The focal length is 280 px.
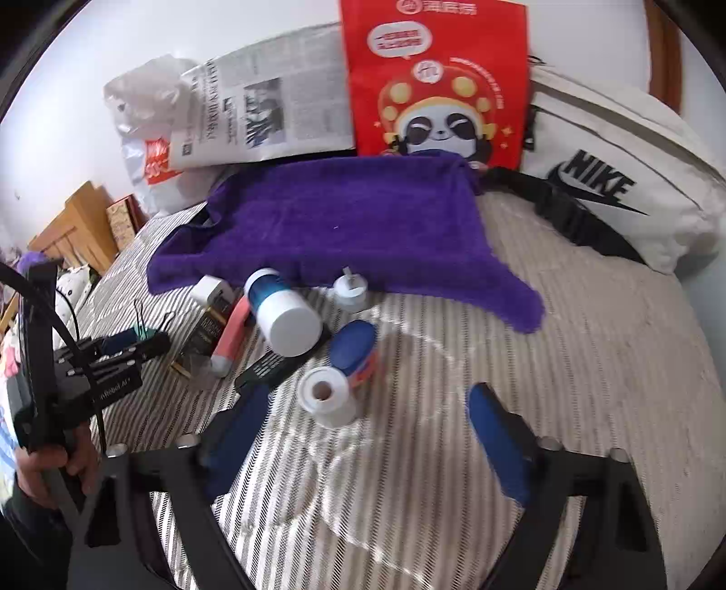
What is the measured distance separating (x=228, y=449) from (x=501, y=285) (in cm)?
18.8

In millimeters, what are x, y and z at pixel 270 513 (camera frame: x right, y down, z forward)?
(-57, 118, 122)

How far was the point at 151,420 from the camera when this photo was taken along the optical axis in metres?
0.162

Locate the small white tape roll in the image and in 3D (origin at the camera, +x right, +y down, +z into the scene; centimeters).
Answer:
(328,396), at (-2.3, 4.9, 15.0)

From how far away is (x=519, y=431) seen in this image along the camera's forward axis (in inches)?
2.79

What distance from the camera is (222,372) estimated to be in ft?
0.601

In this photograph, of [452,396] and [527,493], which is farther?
[452,396]

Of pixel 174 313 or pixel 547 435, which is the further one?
pixel 174 313

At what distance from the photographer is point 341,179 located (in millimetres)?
346

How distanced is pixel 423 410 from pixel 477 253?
0.115 m

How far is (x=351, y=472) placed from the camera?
0.139 m

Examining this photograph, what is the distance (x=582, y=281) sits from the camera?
21.2 centimetres

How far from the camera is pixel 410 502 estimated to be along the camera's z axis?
0.407 ft

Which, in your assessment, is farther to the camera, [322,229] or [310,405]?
[322,229]

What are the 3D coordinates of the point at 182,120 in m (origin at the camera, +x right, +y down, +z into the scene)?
(-0.271, -0.271, 0.268)

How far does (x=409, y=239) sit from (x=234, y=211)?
24.8 cm

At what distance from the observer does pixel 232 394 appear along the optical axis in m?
0.177

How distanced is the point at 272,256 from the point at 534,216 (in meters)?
0.297
